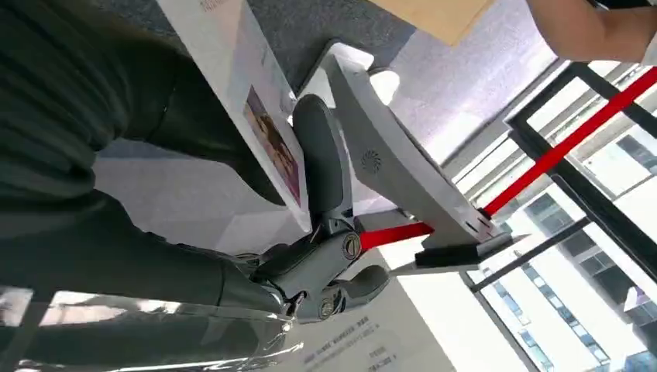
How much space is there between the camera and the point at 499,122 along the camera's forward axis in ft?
9.832

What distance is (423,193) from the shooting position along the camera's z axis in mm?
1144

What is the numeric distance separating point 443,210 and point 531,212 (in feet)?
8.860

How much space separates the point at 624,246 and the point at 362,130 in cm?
253.4

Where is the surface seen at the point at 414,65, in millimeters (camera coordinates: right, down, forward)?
(459, -665, 1803)

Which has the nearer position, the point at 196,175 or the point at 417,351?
the point at 196,175

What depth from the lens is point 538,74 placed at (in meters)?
2.706

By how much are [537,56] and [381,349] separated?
8.883 feet

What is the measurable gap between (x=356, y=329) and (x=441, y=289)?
914 mm

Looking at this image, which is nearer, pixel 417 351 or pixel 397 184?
pixel 397 184

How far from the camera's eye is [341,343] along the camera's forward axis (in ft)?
10.796

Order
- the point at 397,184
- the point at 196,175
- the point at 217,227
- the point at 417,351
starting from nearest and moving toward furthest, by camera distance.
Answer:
the point at 397,184, the point at 196,175, the point at 217,227, the point at 417,351

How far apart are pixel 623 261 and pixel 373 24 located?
305.2 centimetres

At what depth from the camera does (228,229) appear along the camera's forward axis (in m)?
2.207

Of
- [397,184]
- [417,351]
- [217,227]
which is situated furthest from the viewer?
[417,351]

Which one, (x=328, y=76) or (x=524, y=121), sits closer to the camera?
(x=328, y=76)

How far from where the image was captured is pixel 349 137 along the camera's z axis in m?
1.356

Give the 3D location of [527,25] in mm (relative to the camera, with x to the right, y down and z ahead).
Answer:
(1226, -1007, 2052)

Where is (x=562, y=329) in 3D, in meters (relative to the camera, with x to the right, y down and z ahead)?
(2.190, 1.323, 3.105)

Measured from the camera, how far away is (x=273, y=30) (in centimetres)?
119.9

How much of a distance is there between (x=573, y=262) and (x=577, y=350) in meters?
0.804

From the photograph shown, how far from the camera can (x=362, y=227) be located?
3.137 m

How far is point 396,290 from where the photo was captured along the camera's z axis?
2977 millimetres
